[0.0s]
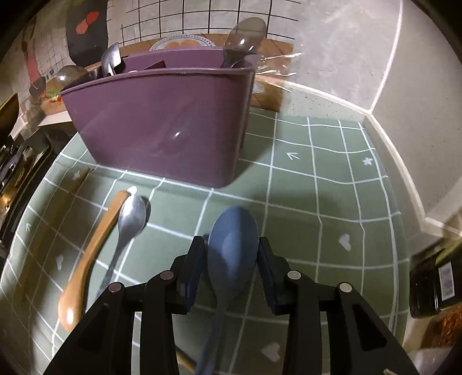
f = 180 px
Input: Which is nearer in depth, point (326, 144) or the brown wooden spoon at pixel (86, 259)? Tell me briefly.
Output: The brown wooden spoon at pixel (86, 259) is in front.
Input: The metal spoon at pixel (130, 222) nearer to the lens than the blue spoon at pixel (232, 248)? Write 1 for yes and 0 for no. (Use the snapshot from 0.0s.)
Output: 0
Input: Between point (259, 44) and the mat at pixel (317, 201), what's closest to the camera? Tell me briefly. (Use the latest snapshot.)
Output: Closer: point (259, 44)
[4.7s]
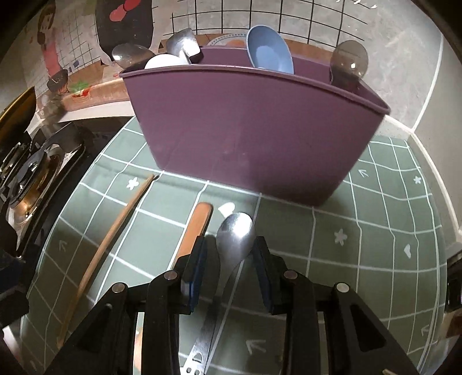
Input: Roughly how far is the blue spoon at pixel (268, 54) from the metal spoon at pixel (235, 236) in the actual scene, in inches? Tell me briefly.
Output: Straight line: 5 inches.
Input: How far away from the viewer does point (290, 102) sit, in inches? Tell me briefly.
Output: Roughly 3 inches.
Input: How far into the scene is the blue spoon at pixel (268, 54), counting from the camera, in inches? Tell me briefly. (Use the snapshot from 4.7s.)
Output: 4 inches, roughly.
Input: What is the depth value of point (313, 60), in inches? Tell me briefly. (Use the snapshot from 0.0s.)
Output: Depth: 7 inches.
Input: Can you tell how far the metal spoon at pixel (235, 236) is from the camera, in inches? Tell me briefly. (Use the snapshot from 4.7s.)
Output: 5 inches from the camera.
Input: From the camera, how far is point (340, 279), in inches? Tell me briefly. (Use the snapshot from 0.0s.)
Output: Roughly 4 inches from the viewpoint.
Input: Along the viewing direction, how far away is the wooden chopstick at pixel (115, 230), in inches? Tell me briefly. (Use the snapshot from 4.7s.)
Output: The wooden chopstick at pixel (115, 230) sits about 5 inches away.
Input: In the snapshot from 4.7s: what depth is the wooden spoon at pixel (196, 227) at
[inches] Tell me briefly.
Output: Close to 5 inches.
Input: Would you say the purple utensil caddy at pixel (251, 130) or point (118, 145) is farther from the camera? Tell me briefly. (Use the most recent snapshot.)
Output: I think point (118, 145).
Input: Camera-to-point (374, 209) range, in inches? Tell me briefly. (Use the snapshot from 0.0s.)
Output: Around 5 inches.
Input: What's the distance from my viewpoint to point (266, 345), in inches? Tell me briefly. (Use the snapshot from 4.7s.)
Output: Maybe 3 inches.
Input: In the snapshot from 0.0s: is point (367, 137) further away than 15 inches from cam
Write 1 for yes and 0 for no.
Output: 0
